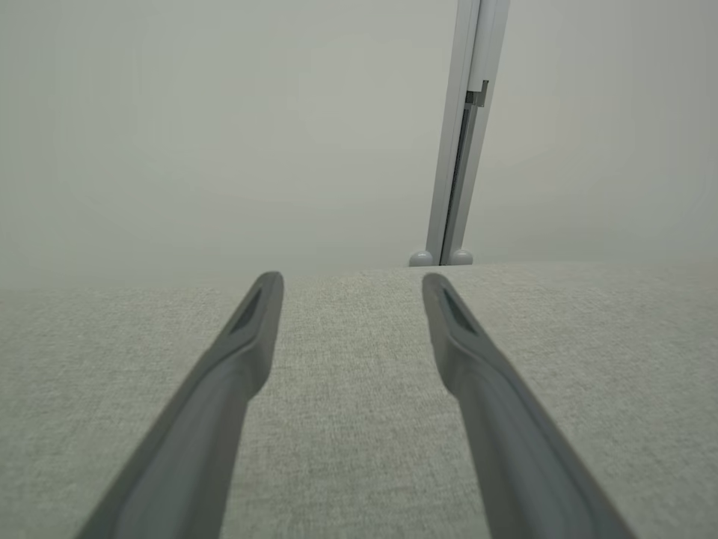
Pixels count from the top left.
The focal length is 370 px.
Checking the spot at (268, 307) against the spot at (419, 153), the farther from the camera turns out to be the spot at (419, 153).
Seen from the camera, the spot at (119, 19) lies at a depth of 41 cm.
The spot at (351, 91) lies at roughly 49 cm from the camera.
